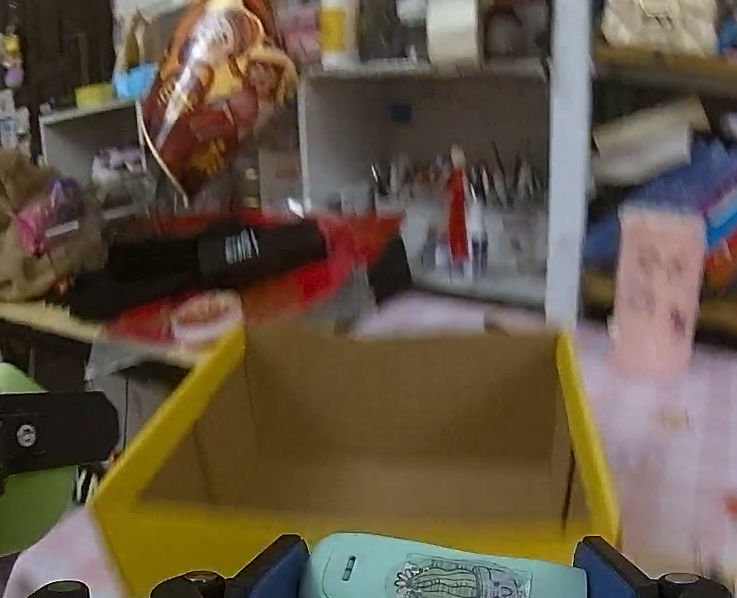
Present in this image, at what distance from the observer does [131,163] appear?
3.940 ft

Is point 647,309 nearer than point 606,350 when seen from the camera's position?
Yes

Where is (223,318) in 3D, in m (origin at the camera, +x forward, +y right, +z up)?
(0.700, -0.165, -0.019)

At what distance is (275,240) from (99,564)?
0.475m

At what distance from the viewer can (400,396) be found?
1.490 feet

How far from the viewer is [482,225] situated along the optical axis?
834 mm

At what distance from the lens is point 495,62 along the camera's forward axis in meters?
0.741

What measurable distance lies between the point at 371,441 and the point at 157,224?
59.2 centimetres

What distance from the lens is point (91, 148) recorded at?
130.4 cm

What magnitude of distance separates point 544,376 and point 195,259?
50.0 cm

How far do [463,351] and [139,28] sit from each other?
1242 mm

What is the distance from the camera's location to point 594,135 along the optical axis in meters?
0.696

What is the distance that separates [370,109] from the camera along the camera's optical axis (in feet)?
3.395

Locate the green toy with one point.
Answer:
[7,513]

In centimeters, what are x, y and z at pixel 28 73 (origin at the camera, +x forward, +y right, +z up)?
(166.6, -106.8, 74.1)

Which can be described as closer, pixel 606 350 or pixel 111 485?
pixel 111 485

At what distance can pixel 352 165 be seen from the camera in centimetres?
101.3

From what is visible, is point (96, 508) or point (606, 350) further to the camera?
point (606, 350)
